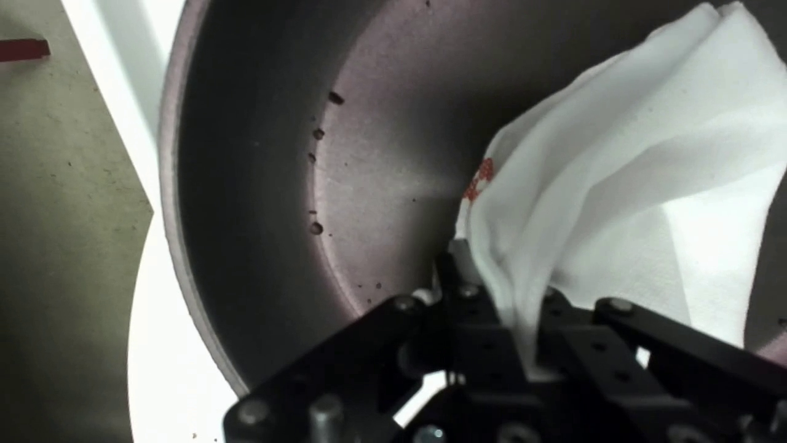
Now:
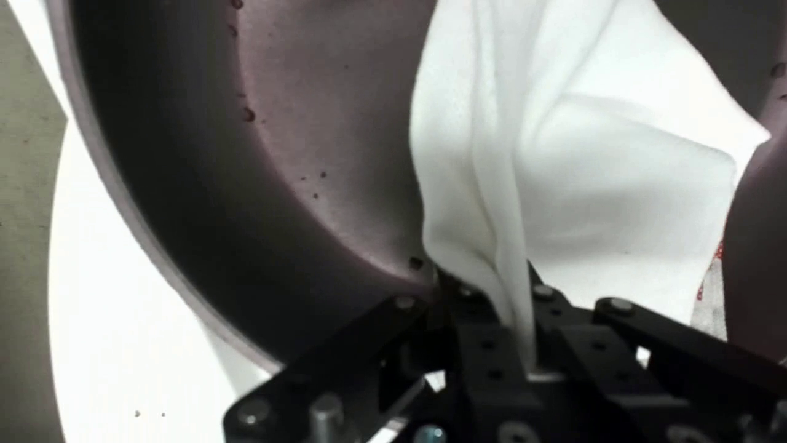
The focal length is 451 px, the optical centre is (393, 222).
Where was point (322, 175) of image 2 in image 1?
[378, 285]
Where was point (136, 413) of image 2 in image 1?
[193, 435]
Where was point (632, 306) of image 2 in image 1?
on the gripper
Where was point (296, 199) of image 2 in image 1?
[351, 303]
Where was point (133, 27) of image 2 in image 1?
[226, 176]
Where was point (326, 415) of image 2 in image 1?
on the gripper
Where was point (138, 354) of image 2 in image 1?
[199, 393]
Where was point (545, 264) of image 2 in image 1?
hidden
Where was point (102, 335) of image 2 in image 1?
[171, 373]
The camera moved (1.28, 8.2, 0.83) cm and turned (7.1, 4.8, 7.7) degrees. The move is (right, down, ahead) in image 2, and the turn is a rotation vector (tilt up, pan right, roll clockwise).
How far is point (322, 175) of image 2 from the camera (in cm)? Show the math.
Match in image 1: (378, 285)
Lens distortion: small
With the camera's turn undone = (378, 285) rotated by (-7.1, -4.8, -7.7) degrees = (352, 348)
Disparity in y = 348 − 175 = 173 px
Pixels from centre = 348 − 222 = 126 px
Depth = (focal length × move down − pixels from centre × move ahead) ÷ disparity = (451 × 8.2 − 126 × 0.83) ÷ 173 = (3698.2 − 104.58) ÷ 173 = 3593.62 ÷ 173 = 20.8 cm
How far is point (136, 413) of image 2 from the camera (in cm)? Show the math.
Match in image 1: (193, 435)
Lens distortion: small
With the camera's turn undone = (193, 435) rotated by (-7.1, -4.8, -7.7) degrees = (167, 550)
Disparity in y = 550 − 413 = 137 px
Pixels from centre = 550 − 222 = 328 px
Depth = (focal length × move down − pixels from centre × move ahead) ÷ disparity = (451 × 8.2 − 328 × 0.83) ÷ 137 = (3698.2 − 272.24) ÷ 137 = 3425.96 ÷ 137 = 25.0 cm
